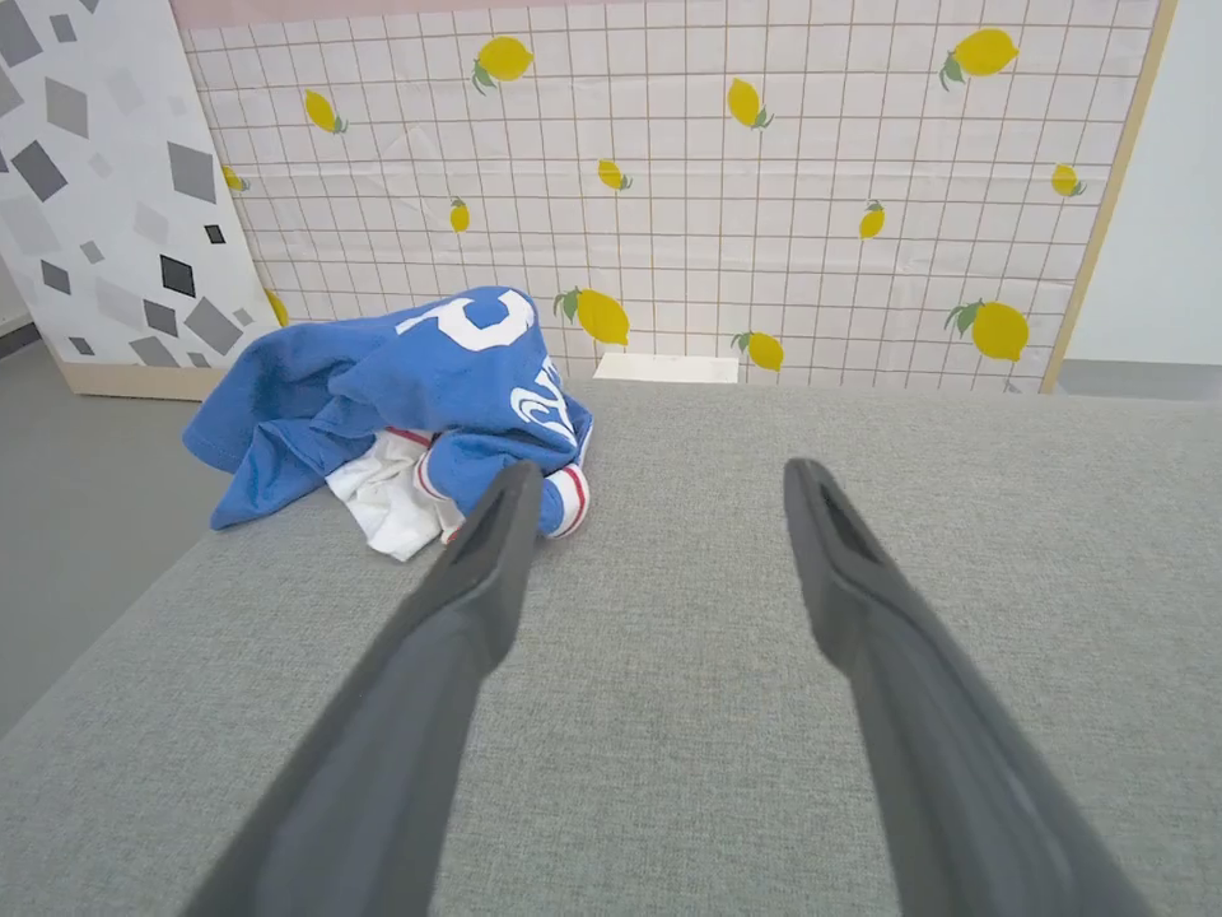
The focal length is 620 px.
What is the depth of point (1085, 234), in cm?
78.8
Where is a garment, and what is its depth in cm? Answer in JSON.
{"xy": [439, 367], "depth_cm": 30.3}
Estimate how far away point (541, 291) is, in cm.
93.4
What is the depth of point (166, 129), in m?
0.879
